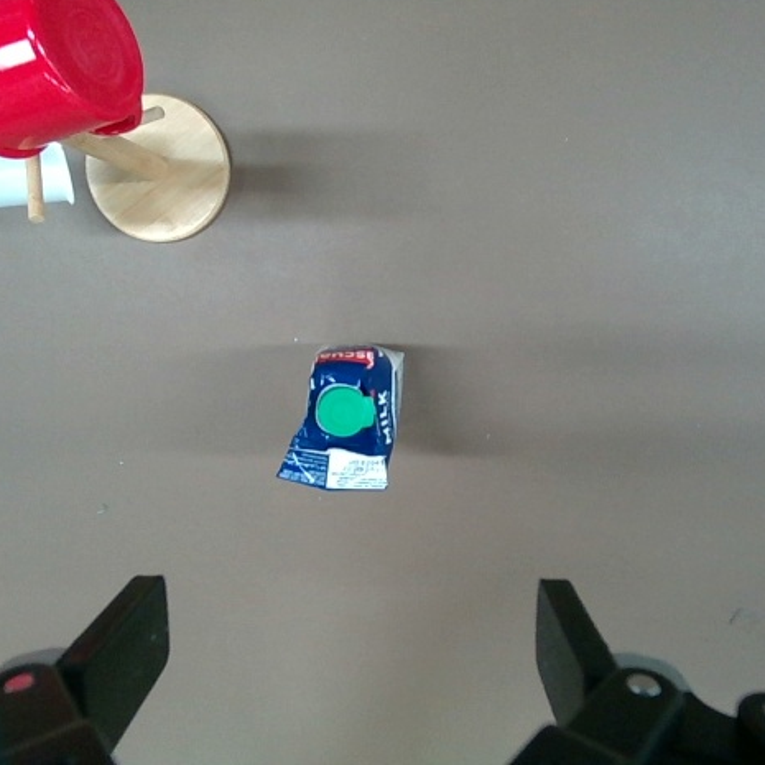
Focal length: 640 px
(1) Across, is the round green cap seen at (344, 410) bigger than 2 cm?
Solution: Yes
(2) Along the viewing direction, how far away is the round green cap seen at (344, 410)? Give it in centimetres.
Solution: 40 cm
